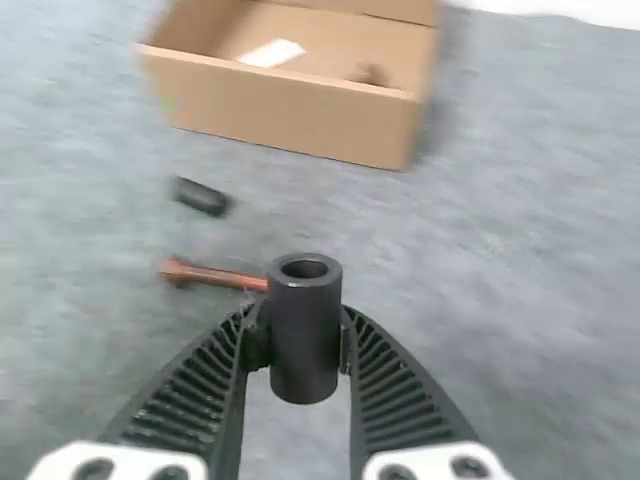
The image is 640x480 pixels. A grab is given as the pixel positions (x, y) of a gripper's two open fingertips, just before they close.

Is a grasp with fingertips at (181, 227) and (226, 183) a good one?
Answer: Yes

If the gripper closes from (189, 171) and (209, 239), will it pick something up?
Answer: Yes

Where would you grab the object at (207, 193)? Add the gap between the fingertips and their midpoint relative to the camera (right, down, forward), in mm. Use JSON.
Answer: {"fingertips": [[186, 224], [215, 184]], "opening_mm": 37, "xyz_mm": [-88, -25, 310]}

